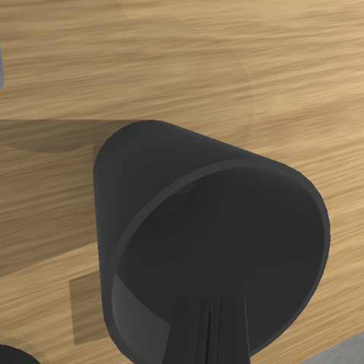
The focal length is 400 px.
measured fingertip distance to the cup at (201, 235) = 102 mm.
